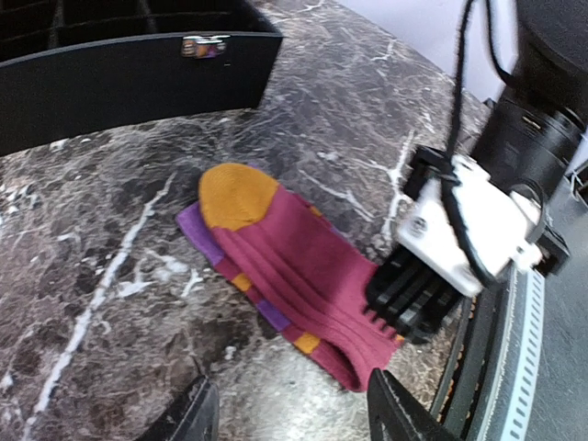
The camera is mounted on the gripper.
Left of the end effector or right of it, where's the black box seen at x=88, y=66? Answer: Left, I think.
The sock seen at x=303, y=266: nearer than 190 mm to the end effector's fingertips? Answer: Yes.
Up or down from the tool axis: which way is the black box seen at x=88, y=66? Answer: You'd move up.
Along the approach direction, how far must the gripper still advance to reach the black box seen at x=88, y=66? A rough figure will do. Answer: 5 in in the pointing direction.
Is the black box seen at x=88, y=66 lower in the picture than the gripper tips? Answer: No.
